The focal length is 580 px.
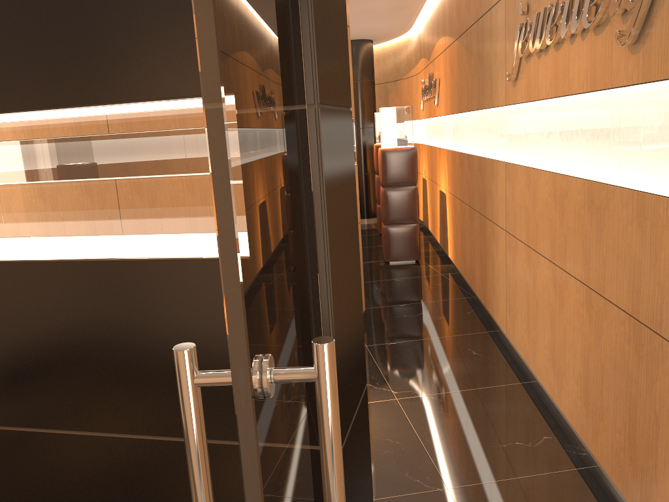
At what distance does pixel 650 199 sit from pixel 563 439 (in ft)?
5.33

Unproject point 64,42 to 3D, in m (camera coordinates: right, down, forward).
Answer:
(-0.68, -0.52, 1.45)

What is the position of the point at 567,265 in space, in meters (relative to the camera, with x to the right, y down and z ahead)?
(1.24, 0.08, 3.09)

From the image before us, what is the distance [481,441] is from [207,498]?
288 cm

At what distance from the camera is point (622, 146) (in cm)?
238

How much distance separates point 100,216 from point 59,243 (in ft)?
0.52

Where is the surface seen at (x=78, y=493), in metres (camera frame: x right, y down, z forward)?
(-0.77, 0.73, 1.75)

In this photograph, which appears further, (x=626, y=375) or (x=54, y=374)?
(x=626, y=375)

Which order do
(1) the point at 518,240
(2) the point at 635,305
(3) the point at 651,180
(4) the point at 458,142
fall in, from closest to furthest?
(3) the point at 651,180 < (2) the point at 635,305 < (1) the point at 518,240 < (4) the point at 458,142

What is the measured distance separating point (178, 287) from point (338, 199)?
480 millimetres

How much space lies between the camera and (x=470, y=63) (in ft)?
17.6

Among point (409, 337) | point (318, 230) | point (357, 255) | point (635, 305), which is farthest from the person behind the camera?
point (409, 337)

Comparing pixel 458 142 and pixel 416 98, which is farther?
pixel 416 98

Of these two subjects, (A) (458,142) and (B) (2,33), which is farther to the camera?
(A) (458,142)

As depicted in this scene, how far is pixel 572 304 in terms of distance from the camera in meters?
3.04

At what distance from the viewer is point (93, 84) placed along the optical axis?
1455mm

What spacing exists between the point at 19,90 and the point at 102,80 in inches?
9.6

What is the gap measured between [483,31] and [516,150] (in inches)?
52.9

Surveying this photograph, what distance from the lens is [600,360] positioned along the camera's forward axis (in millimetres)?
2709

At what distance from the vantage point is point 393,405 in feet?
12.2

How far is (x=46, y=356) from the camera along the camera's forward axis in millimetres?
1667

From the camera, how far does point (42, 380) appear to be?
1689 mm

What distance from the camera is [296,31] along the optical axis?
3.90 ft
